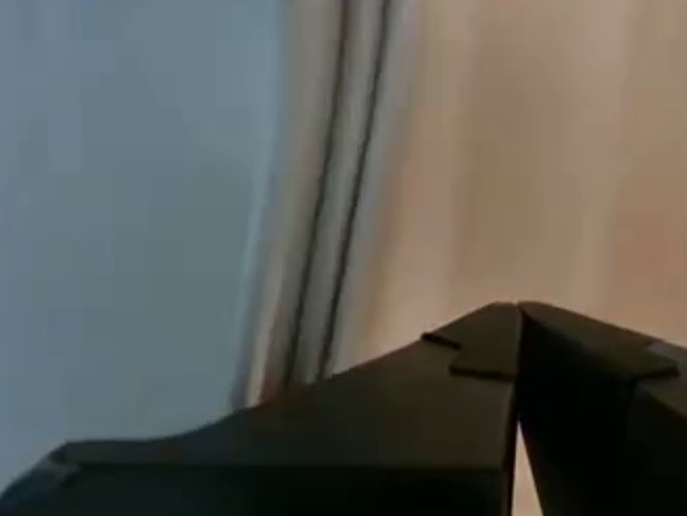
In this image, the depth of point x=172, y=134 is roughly fifteen centimetres.
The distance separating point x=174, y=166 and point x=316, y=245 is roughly four centimetres.
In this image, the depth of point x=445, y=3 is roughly fourteen centimetres.
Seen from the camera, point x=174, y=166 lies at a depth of fifteen centimetres.
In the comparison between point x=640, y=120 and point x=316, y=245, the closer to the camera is point x=640, y=120.
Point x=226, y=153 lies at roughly fifteen centimetres from the camera.
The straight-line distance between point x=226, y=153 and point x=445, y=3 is six centimetres.
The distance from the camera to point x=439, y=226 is fourteen centimetres.
